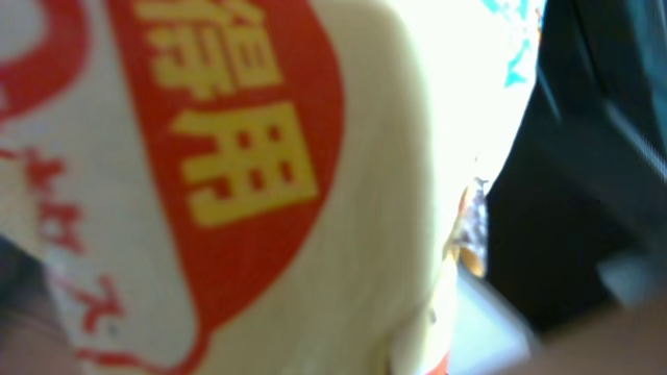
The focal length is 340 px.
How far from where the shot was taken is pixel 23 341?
1.318ft

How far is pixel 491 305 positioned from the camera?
2.571 ft

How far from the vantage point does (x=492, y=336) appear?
0.823 m
